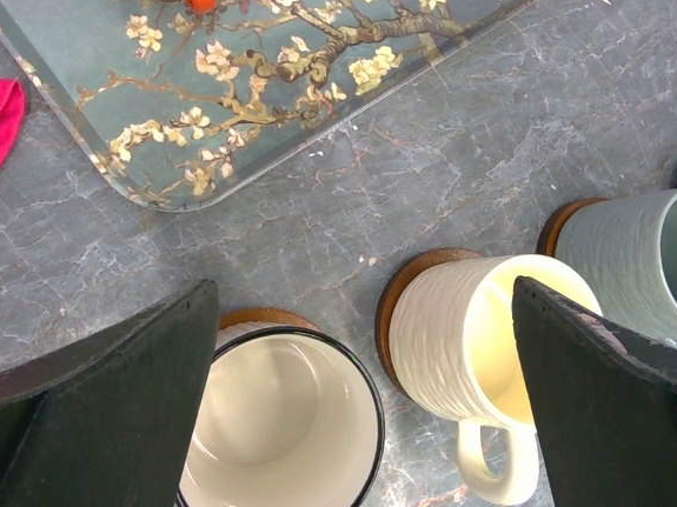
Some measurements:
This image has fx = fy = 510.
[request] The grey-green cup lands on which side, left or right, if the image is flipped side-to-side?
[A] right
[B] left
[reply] [B] left
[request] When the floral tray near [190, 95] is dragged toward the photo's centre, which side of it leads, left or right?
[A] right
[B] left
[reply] [A] right
